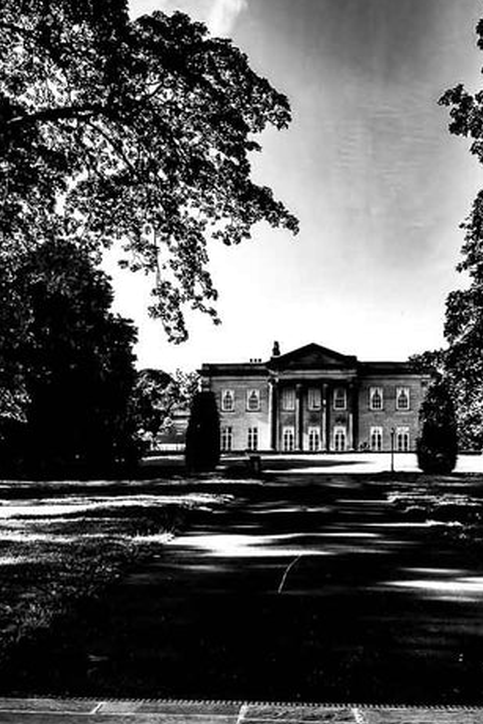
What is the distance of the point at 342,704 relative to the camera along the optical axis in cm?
382

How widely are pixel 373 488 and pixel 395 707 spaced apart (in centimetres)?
2188

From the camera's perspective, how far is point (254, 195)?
40.4ft

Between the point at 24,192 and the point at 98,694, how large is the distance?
33.3 ft

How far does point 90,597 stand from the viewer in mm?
6908

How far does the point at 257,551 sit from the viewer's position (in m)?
10.1

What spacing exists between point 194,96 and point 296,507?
10.3m

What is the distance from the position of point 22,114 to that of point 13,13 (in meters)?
1.38

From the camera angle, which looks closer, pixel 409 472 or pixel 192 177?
pixel 192 177

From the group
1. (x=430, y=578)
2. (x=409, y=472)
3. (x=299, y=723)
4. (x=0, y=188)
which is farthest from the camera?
(x=409, y=472)

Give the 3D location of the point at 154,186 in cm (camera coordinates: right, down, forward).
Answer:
(-155, -310, 1273)

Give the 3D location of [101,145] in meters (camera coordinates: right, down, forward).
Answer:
(-2.49, -3.79, 12.74)

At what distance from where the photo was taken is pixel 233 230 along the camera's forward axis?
1297 cm

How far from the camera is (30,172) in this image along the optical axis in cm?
1160

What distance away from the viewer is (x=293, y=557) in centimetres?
949

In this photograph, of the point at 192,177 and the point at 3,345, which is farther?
the point at 3,345

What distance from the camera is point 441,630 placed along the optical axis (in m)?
5.66

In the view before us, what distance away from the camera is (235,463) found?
45.8 meters

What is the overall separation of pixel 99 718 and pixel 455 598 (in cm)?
475

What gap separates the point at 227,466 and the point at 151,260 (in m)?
28.8

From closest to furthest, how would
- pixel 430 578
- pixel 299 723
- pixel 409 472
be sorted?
pixel 299 723 → pixel 430 578 → pixel 409 472

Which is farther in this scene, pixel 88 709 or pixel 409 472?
pixel 409 472

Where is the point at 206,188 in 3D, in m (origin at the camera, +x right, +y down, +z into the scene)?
(-0.59, -3.01, 12.41)
